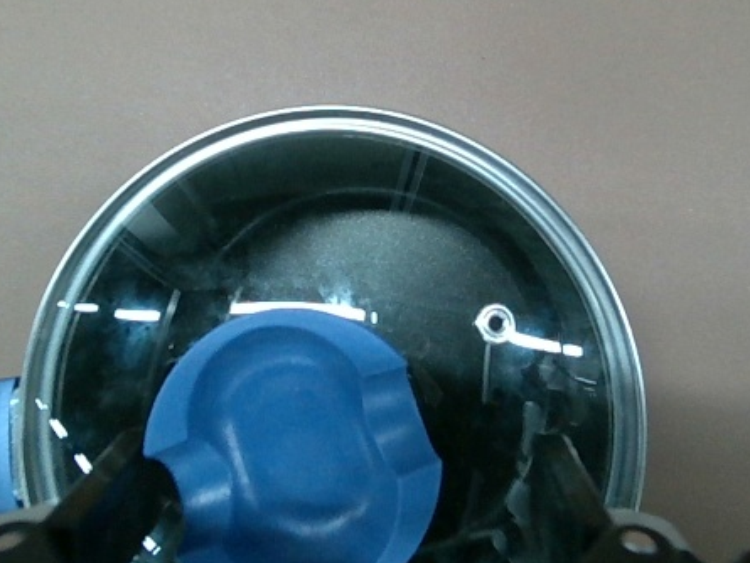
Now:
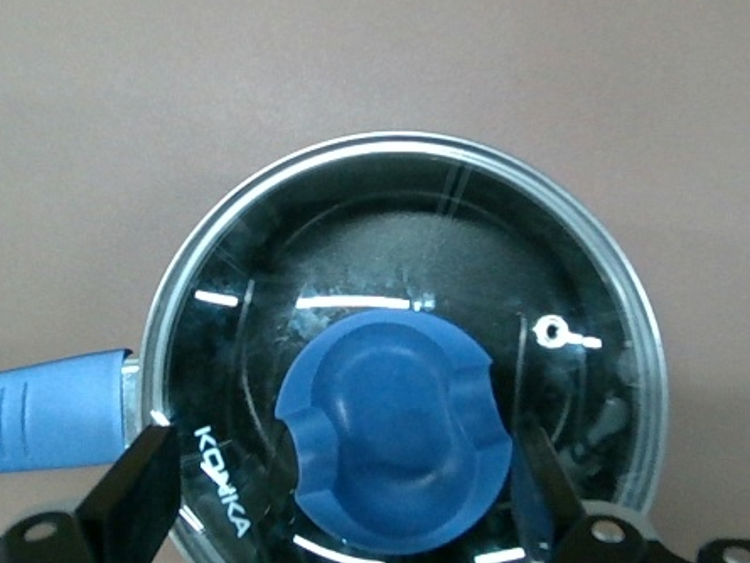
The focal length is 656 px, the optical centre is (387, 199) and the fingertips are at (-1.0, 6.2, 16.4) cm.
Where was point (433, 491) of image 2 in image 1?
[351, 532]
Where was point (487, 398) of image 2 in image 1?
[410, 410]
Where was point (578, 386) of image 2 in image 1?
[535, 387]
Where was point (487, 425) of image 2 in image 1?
[410, 445]
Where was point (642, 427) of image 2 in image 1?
[618, 433]
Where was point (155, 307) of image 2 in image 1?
[40, 321]
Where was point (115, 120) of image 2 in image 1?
[42, 121]
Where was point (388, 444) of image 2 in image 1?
[295, 477]
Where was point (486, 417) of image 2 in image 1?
[408, 434]
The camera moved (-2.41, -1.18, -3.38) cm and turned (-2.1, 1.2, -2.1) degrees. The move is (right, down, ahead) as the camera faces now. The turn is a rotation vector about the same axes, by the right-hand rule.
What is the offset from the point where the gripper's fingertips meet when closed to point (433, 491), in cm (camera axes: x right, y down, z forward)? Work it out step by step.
Match in image 1: (351, 532)
Lens distortion: small
Without the rotation = (351, 532) rotated by (2.1, -1.2, 2.1) degrees = (326, 501)
Parallax in x = 326 - 433 = -107 px
Pixels from centre = 326 - 387 = -61 px
Depth = (focal length * move right - pixels from centre * move ahead) / parallax = (656 * (-2.41) - (-61) * (-3.38)) / (-107) = (-1580.96 - 206.18) / (-107) = -1787.14 / (-107) = 16.7 cm
Right of the camera = (x - centre x) * depth / focal length = (433 - 387) * 16.7 / 656 = 1.2 cm
Down from the camera = (y - centre y) * depth / focal length = (491 - 199) * 16.7 / 656 = 7.4 cm
From the fingertips = (right, down, depth) - fingertips = (1.2, 7.4, 16.7) - (-1.0, 6.2, 16.4) = (2.2, 1.2, 0.3) cm
If I closed now, would that point be between the fingertips? maybe
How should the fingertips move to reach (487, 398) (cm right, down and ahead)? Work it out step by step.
Match in image 1: (410, 410)
Lens distortion: small
Without the rotation = (410, 410) rotated by (2.1, -1.2, 2.1) degrees = (389, 384)
Parallax in x = 389 - 487 = -98 px
Pixels from centre = 389 - 387 = 2 px
Depth = (focal length * move right - pixels from centre * move ahead) / parallax = (656 * (-2.41) - 2 * (-3.38)) / (-98) = (-1580.96 - (-6.76)) / (-98) = -1574.2 / (-98) = 16.1 cm
Right of the camera = (x - centre x) * depth / focal length = (487 - 387) * 16.1 / 656 = 2.5 cm
Down from the camera = (y - centre y) * depth / focal length = (398 - 199) * 16.1 / 656 = 4.9 cm
From the fingertips = (right, down, depth) - fingertips = (2.5, 4.9, 16.1) - (-1.0, 6.2, 16.4) = (3.5, -1.3, -0.3) cm
If I closed now, would that point be between the fingertips? maybe
